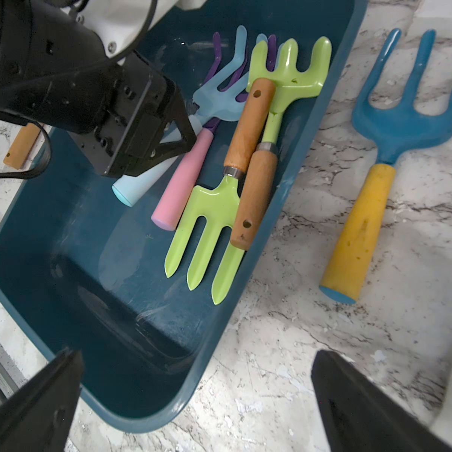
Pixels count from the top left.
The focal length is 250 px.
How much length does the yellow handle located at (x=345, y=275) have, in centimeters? 10 cm
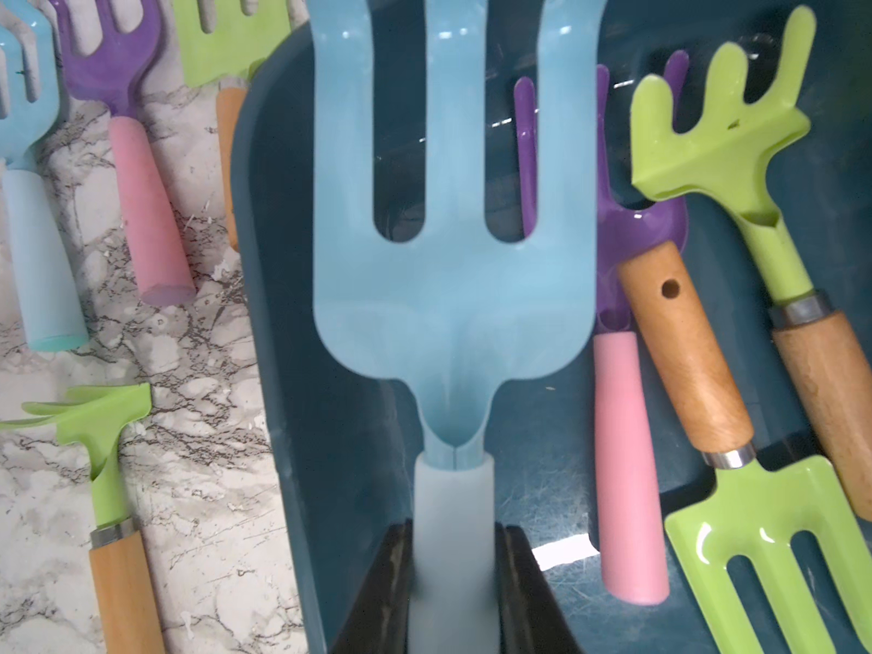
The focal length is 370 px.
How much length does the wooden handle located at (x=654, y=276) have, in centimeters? 8 cm
